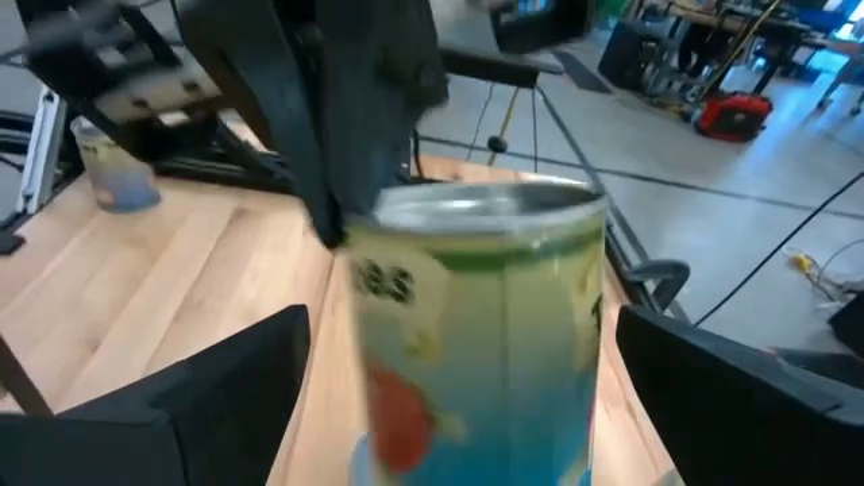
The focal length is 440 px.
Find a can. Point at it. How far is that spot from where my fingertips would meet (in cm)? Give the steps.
Where the fingertips would meet: at (472, 319), depth ≈ 10.9 cm
Can: at (475, 254), depth ≈ 8.6 cm
Forward = object depth − fingertip depth = 8.6 − 10.9 = -2.3 cm
Right of the fingertips ≈ -0.2 cm
Down from the fingertips ≈ -1.7 cm
Total distance = √(forward² + right² + down²) = √((-2.3)² + (-0.2)² + (-1.7)²) = 2.9 cm
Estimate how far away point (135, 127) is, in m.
0.167
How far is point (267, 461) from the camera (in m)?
0.085
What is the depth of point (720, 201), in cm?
300.3
